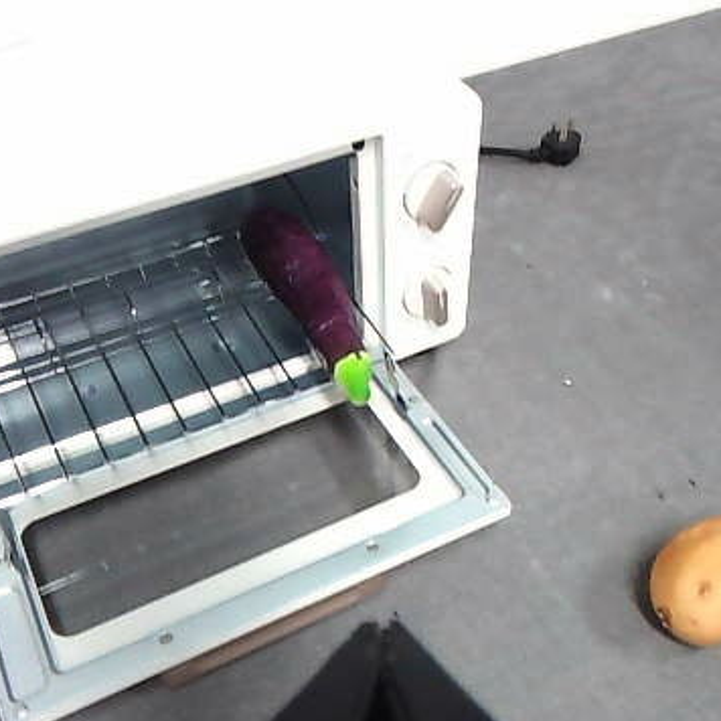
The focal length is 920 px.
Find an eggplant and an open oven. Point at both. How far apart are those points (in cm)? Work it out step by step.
Eggplant: at (306, 284), depth ≈ 55.0 cm
Open oven: at (120, 102), depth ≈ 51.0 cm
Offset in the image plane ≈ 13.5 cm
Depth offset = 55.0 - 51.0 = 4.0 cm
Straight-line distance = √(offset in the image plane² + depth offset²) = √(13.5² + 4.0²) = 14.1 cm
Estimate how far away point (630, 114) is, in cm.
88.2
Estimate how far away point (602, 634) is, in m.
0.526
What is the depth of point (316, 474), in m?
0.605
